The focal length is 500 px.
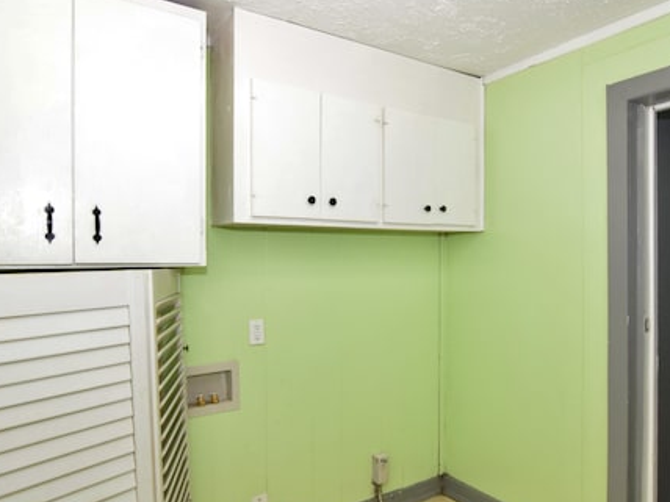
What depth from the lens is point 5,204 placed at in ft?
5.00

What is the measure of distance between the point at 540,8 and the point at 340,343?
169 cm

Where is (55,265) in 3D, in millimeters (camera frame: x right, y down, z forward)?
(-836, 46, 1587)

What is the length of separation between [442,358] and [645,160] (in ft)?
4.79

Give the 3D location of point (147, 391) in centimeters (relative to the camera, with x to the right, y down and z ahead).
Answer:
(-52, 40, 143)

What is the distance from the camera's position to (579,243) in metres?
2.09

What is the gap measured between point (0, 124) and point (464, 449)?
8.19 feet

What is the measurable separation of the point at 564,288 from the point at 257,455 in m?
1.58

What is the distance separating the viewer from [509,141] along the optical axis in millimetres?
2430

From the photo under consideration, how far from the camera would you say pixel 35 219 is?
1.57 meters

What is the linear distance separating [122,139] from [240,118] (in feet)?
1.39

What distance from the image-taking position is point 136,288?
1.43 m

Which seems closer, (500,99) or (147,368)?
(147,368)

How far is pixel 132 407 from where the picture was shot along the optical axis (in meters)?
1.41

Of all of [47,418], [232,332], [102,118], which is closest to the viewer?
[47,418]

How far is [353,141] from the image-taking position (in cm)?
216

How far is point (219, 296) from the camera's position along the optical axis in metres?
2.19

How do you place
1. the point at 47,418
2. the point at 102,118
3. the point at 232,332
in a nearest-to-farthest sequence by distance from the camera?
the point at 47,418 → the point at 102,118 → the point at 232,332

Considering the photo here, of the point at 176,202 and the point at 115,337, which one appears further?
the point at 176,202

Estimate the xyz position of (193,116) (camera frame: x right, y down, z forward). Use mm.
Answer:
(-489, -469, 1825)

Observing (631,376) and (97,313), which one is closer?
(97,313)

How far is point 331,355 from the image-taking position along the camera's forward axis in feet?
8.07

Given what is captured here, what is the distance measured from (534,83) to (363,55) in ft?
2.67
